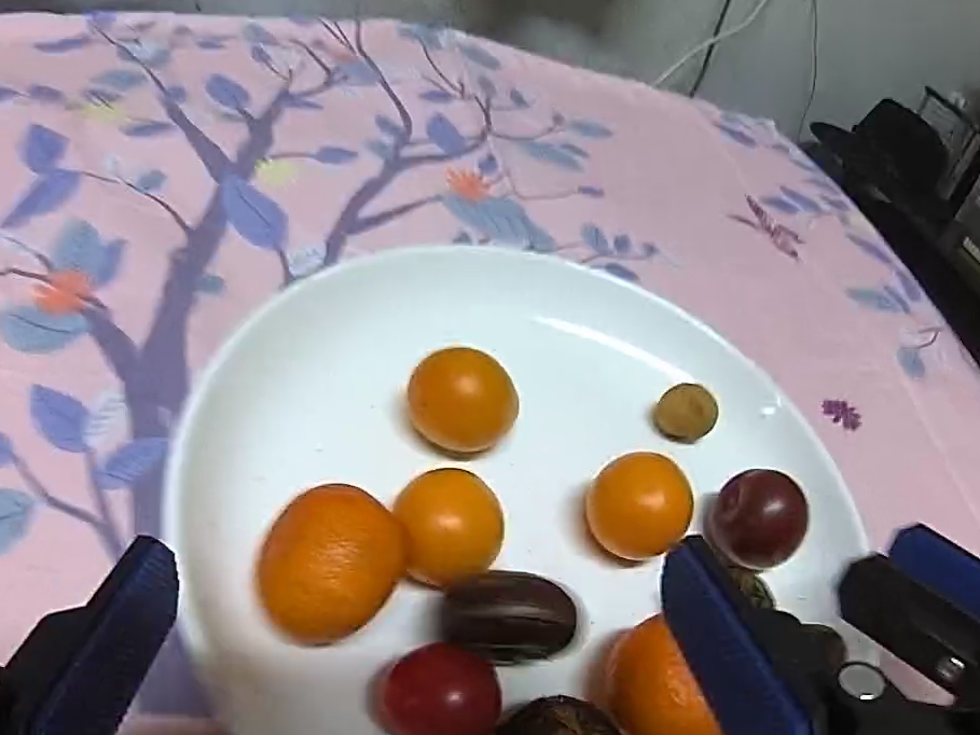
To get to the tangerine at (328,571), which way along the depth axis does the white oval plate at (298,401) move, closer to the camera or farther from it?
closer
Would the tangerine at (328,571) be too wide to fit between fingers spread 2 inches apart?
No
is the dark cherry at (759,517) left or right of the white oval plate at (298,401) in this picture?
right
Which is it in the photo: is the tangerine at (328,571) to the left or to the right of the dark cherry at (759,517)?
left
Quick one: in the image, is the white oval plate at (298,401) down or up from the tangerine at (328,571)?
up
